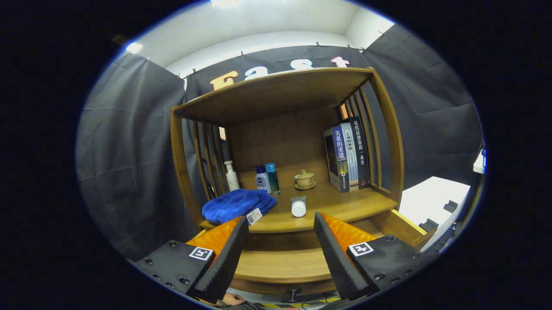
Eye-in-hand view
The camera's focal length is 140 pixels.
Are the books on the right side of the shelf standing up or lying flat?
Standing upright
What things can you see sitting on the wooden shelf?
There is a blue towel, a few bottles, a small lidded cup, a small white cylindrical item and some books.
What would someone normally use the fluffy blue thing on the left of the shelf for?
It looks like a towel, which is normally used for drying things.
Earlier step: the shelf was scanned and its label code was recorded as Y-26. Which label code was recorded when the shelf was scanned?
The recorded label code was Y-26.
How far is the wooden countertop at column 345, row 207 from where the picture was taken?
It's about 0.332 meters away.
I'm trying to tell which is farther from the camera, the drawer at column 282, row 265 or the lidded cup at column 305, row 178.
The lidded cup, by depth.
